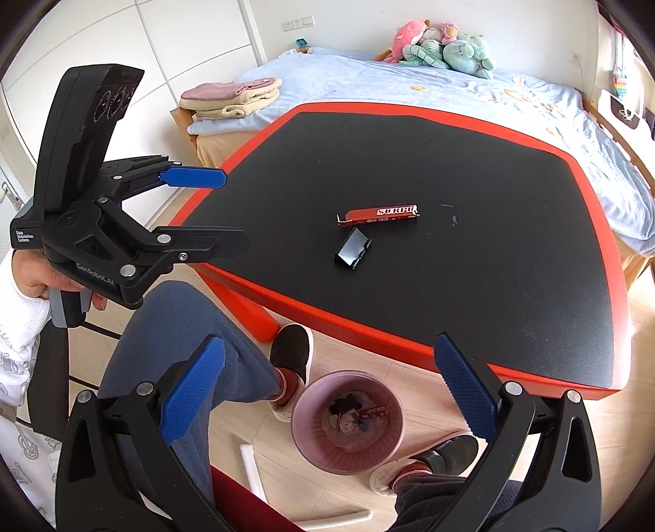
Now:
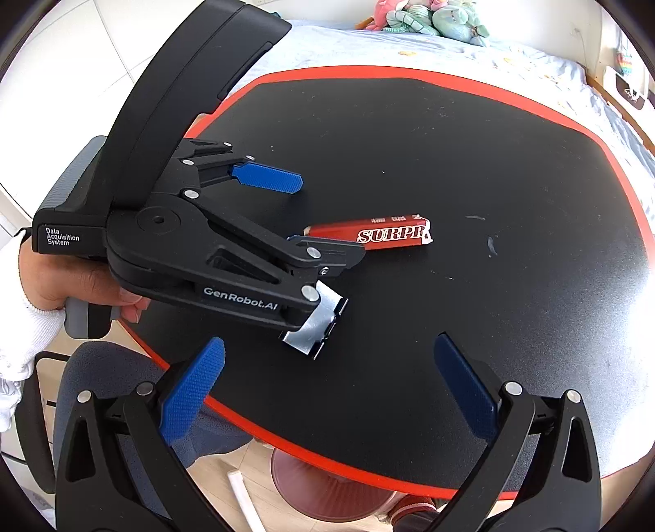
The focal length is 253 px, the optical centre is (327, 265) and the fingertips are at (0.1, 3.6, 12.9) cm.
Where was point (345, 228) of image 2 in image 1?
[369, 209]
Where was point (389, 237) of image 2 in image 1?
[393, 212]
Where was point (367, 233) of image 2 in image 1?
[382, 210]
